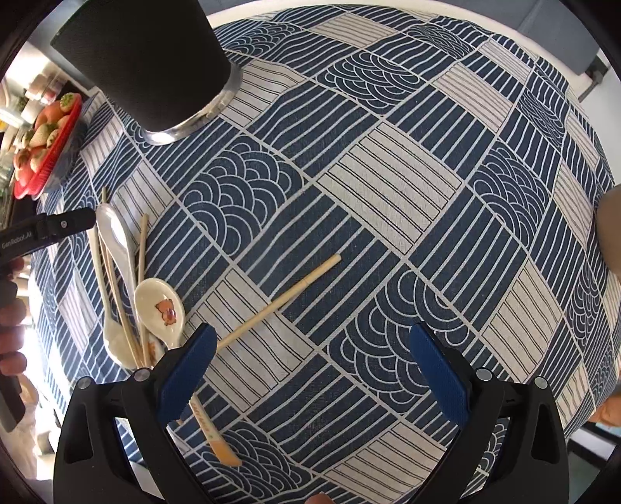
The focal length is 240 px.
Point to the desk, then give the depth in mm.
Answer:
(388, 163), 143 mm

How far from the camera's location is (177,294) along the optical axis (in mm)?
148

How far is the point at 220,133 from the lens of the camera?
0.532 ft

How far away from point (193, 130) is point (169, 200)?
0.065 metres

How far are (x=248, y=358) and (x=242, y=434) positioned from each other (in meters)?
0.063

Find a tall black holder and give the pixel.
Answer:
(147,65)

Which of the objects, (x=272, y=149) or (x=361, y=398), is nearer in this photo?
(x=361, y=398)

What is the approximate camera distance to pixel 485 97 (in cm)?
13.9

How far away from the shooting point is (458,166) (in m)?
0.137

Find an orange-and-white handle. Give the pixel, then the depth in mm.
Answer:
(217, 442), 124 mm

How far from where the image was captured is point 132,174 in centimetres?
17.1

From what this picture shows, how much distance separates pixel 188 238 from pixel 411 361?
16.7 cm

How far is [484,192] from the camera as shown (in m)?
0.132

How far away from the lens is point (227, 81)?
0.159 meters

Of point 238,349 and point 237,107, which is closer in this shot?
point 238,349

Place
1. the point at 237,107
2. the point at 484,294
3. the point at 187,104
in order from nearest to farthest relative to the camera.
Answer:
the point at 484,294
the point at 187,104
the point at 237,107

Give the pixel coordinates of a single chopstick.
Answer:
(280,302)

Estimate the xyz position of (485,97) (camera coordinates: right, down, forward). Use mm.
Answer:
(165, -151, 139)

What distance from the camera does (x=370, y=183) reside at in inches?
5.60

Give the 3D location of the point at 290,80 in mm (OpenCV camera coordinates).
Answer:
(-16, -151, 161)

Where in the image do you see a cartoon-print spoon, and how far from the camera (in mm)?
(161,306), 145 mm

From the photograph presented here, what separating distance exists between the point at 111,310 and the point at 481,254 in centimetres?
29.3
